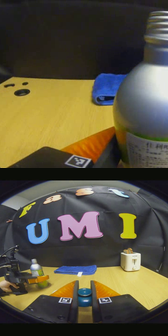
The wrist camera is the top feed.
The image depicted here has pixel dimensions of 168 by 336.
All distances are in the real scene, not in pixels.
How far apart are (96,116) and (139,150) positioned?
217 millimetres

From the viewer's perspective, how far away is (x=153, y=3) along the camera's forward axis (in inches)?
12.80

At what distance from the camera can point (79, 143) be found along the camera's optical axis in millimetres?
123

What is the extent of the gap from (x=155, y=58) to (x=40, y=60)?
1.491ft

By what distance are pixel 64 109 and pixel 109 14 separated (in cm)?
29.2

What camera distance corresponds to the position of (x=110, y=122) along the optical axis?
0.275 m

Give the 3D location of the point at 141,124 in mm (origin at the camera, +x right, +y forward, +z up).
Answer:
(29, 76, -25)

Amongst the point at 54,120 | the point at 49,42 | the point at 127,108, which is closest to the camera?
the point at 127,108

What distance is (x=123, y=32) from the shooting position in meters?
0.388

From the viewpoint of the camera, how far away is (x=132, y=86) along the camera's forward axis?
0.273ft

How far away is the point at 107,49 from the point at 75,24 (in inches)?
4.91

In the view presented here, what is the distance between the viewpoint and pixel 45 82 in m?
0.510

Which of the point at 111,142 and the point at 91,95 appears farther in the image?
the point at 91,95

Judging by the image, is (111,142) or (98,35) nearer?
(111,142)

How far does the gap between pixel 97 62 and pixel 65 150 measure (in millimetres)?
366

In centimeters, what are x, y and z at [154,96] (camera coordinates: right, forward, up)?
(3.6, 7.1, -0.8)

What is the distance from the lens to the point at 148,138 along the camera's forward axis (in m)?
0.076

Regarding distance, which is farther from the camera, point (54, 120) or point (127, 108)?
point (54, 120)

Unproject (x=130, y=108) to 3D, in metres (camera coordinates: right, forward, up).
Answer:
(0.025, 0.081, -0.015)

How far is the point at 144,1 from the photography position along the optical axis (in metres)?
0.326

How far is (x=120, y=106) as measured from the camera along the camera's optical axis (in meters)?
0.089

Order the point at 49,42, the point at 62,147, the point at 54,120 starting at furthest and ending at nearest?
the point at 49,42 → the point at 54,120 → the point at 62,147

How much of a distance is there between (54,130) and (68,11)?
32.9cm
